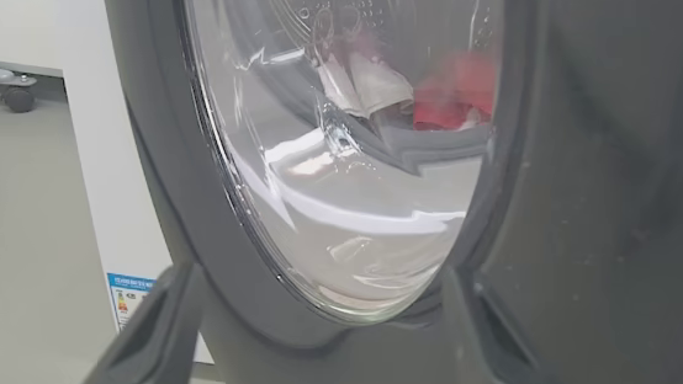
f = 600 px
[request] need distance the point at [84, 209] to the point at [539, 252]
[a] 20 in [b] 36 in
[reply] b
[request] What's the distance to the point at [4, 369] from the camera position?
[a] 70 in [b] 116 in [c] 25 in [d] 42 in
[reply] c
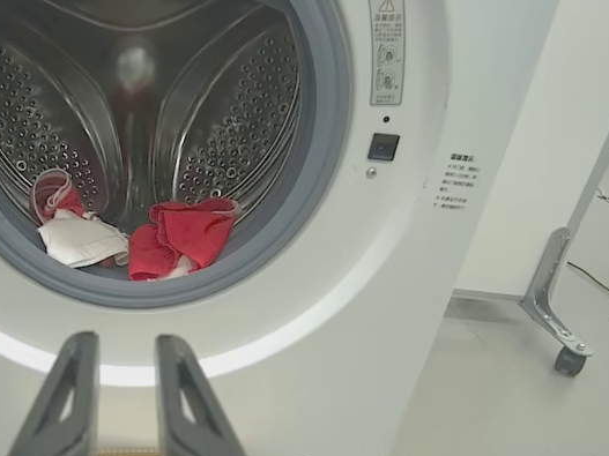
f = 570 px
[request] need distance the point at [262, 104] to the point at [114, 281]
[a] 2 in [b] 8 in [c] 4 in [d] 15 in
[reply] d
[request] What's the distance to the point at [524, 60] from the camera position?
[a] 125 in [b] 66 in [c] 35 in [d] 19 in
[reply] d
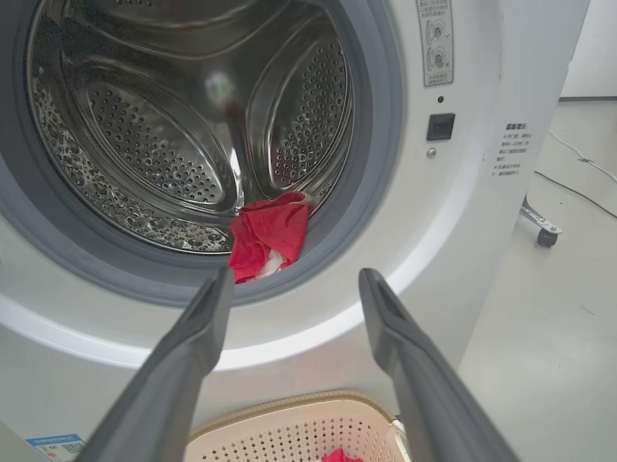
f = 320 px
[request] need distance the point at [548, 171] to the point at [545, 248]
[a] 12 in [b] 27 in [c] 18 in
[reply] b
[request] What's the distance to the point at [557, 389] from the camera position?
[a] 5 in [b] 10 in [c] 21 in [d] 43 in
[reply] c
